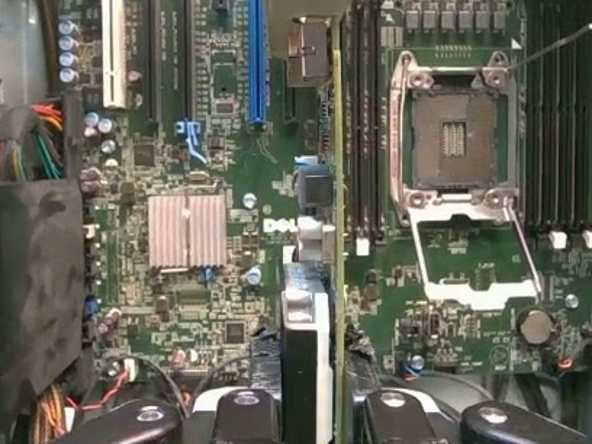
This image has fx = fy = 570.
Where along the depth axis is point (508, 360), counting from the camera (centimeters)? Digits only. 35.7
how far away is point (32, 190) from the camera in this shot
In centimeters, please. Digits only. 24.9
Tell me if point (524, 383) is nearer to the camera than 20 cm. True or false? False.
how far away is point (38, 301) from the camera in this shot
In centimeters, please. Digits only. 25.4
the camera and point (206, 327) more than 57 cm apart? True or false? False.
